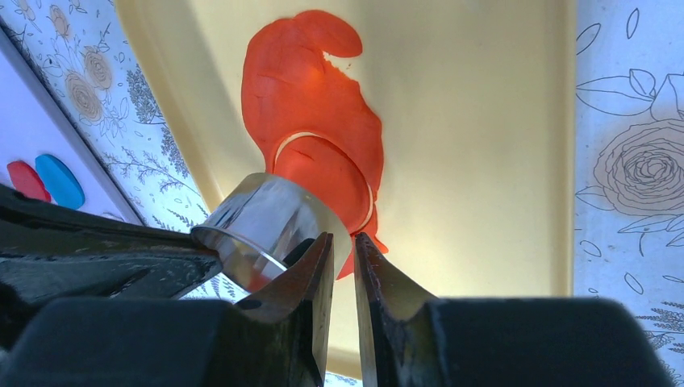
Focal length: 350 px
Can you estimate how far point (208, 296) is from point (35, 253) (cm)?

Roughly 24.0 centimetres.

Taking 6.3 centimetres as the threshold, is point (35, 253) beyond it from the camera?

Yes.

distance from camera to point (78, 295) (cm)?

Around 14.0 centimetres.

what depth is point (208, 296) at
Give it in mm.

It's 343 millimetres away.

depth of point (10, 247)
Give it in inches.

The camera is 4.5 inches from point (10, 247).

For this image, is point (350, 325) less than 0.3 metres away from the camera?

Yes.

